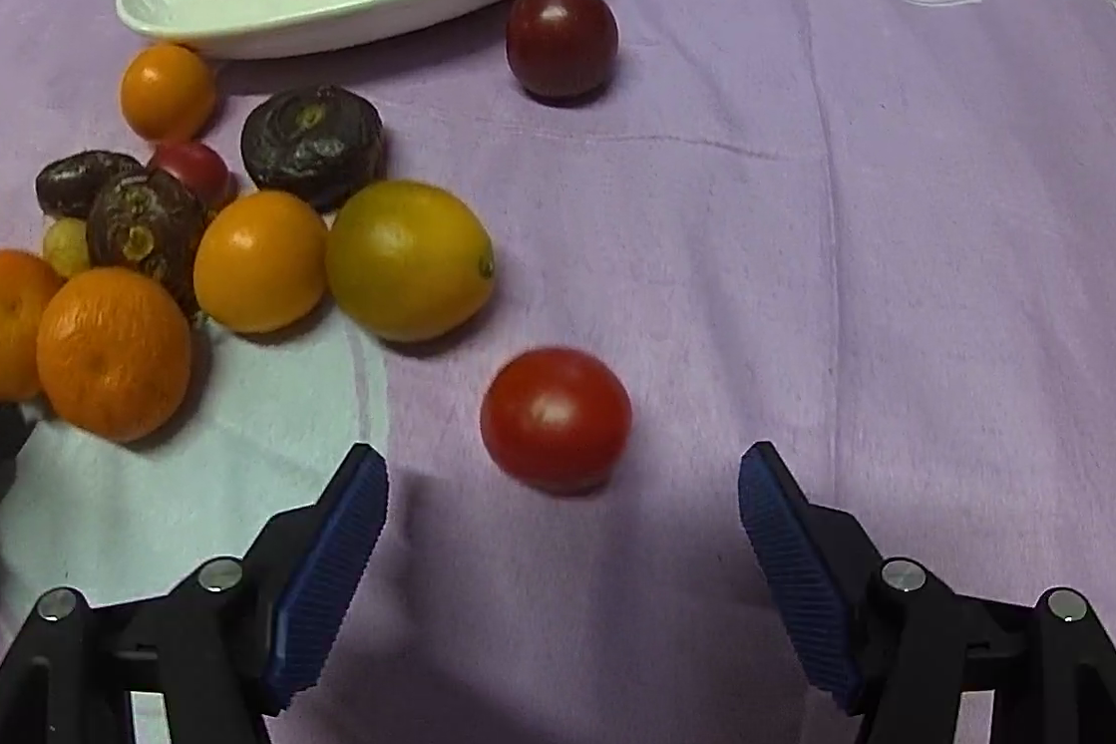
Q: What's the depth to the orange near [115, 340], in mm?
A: The orange near [115, 340] is at a depth of 116 millimetres.
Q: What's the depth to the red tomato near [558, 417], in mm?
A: The red tomato near [558, 417] is at a depth of 113 millimetres.
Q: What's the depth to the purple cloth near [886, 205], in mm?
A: The purple cloth near [886, 205] is at a depth of 172 millimetres.
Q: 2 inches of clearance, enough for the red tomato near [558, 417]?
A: yes
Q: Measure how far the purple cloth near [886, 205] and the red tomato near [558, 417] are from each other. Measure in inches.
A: In the real scene, the purple cloth near [886, 205] and the red tomato near [558, 417] are separated by 5.0 inches, point to point.
